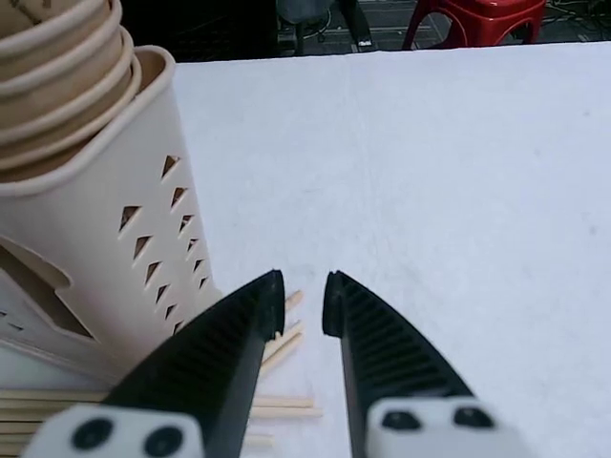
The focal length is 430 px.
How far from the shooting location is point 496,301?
0.264 m

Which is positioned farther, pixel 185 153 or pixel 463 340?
pixel 463 340

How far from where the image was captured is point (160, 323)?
18.6cm

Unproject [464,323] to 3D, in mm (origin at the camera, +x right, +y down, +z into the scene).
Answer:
(97, 60, 256)

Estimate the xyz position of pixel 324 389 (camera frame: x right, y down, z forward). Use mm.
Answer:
(13, 91, 236)

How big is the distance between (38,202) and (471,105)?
0.345 meters

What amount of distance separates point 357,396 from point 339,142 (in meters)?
0.278

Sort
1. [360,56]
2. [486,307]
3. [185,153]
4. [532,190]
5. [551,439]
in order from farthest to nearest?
[360,56], [532,190], [486,307], [551,439], [185,153]

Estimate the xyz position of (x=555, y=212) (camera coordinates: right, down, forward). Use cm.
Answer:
(17.7, -0.7, 30.2)

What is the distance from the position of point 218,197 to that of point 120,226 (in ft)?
0.579

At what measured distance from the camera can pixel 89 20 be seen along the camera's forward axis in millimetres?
102

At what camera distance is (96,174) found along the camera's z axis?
0.119 m

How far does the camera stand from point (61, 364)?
0.234 metres

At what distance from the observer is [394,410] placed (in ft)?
0.259

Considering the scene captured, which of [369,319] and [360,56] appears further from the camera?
[360,56]

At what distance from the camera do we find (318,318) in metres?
0.260

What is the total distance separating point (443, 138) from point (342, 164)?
8.6cm

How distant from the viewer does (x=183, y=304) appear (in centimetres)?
20.1

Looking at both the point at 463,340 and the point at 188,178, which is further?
the point at 463,340

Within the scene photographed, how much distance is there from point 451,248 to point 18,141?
0.250 m

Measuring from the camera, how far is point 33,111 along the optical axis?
0.336 ft

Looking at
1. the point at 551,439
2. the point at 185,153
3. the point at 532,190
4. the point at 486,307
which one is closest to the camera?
the point at 185,153

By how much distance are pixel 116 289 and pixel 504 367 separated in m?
0.207
